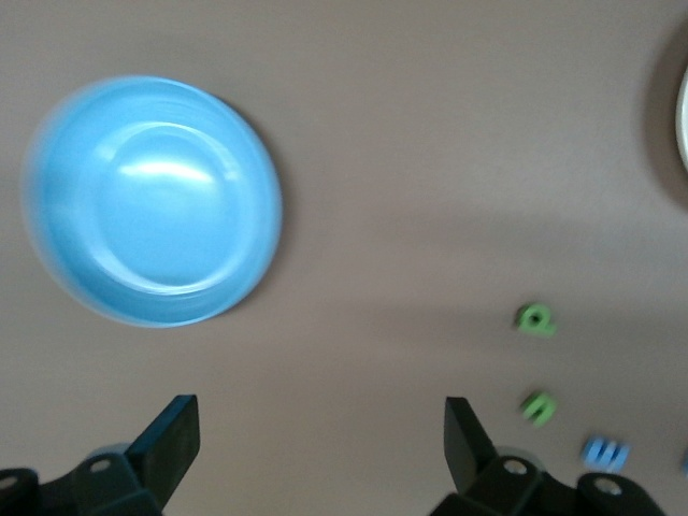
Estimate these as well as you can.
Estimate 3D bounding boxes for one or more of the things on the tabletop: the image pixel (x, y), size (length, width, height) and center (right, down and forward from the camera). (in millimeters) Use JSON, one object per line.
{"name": "blue bowl", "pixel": [152, 201], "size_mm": [221, 198, 24], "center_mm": [-164, -44, 350]}

